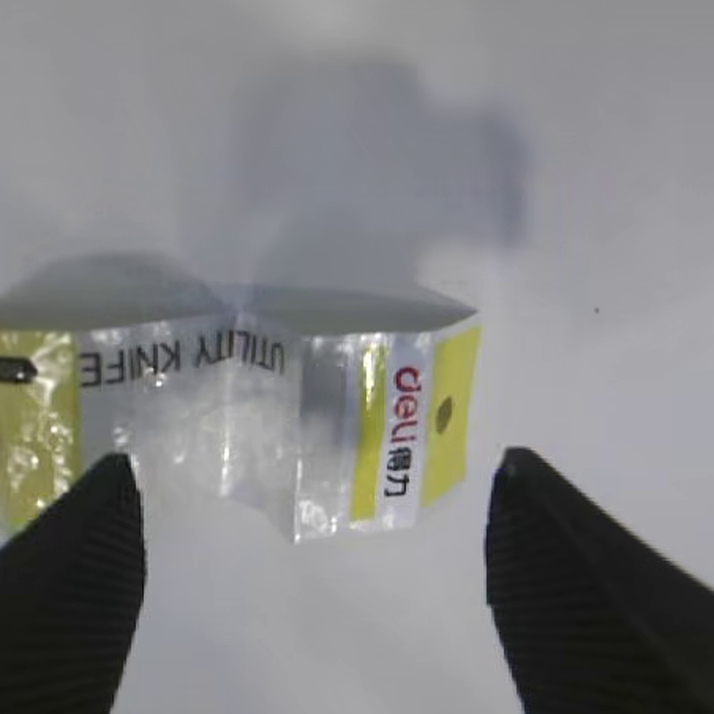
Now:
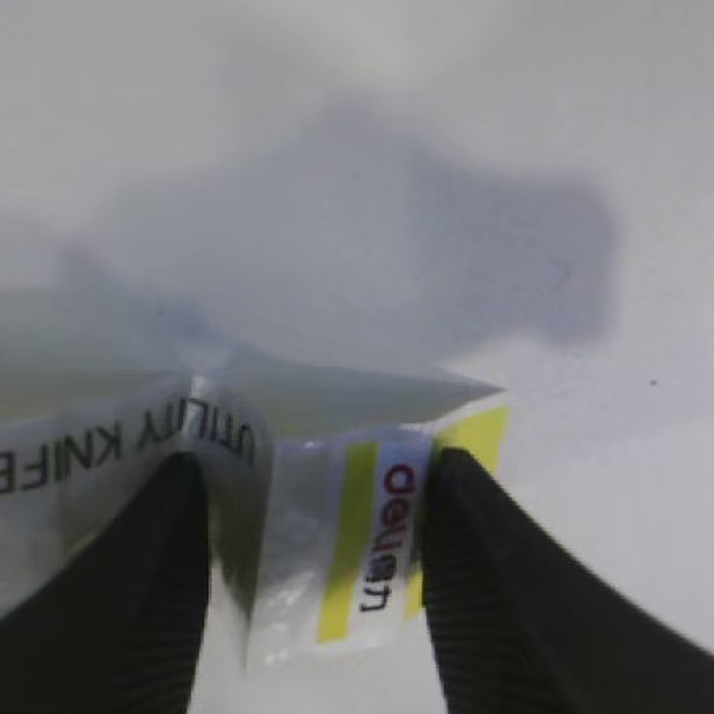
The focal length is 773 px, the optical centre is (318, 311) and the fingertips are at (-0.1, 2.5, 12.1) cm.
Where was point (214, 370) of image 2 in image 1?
[248, 304]
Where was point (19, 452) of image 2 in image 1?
[104, 354]
